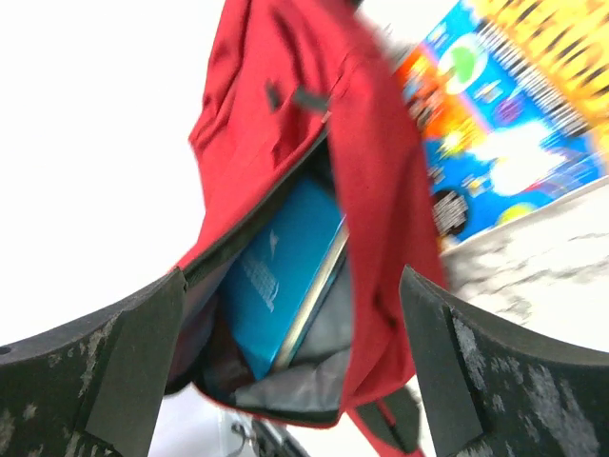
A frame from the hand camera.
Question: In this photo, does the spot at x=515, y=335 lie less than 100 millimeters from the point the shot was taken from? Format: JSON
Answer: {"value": true}

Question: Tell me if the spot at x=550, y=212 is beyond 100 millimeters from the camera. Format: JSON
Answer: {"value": true}

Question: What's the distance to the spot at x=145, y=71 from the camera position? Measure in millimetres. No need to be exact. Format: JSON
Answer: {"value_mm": 619}

